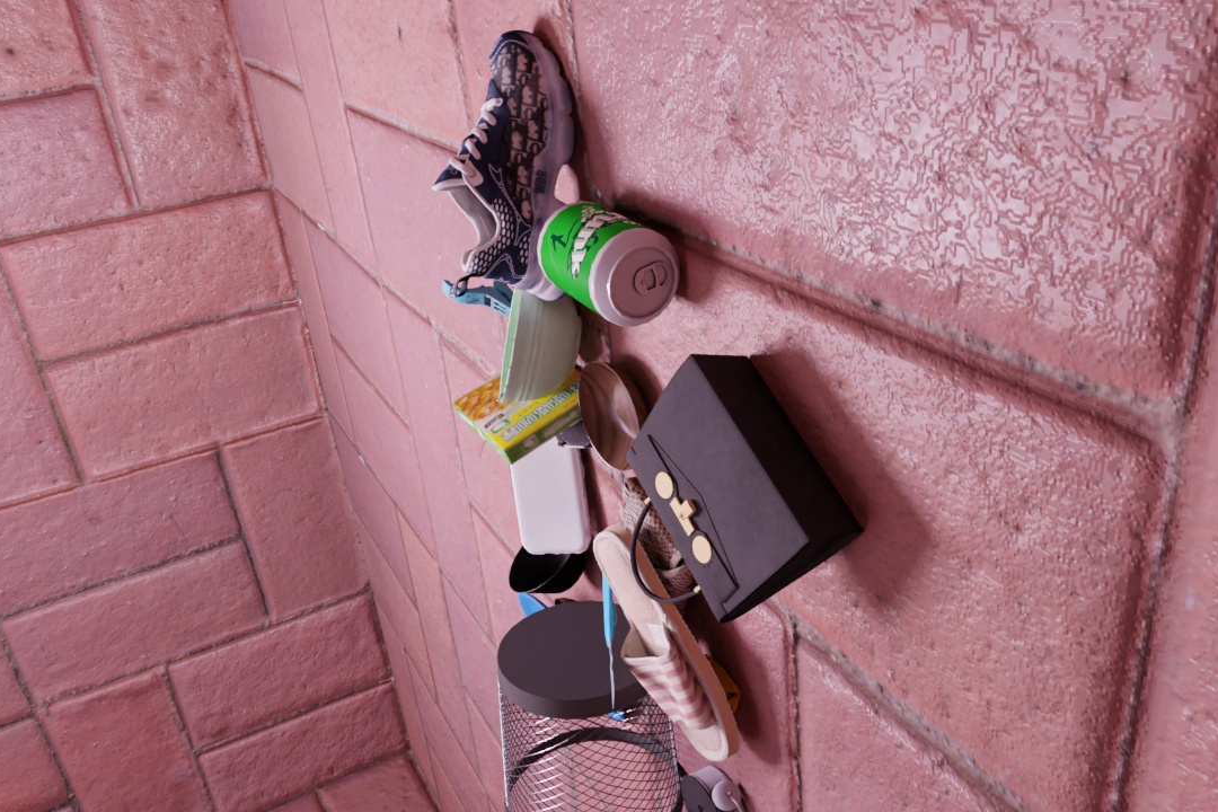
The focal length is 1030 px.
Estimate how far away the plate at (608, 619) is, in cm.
142.4
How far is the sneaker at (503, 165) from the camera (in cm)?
102.4
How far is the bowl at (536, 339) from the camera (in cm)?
113.8
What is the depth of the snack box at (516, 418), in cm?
119.3
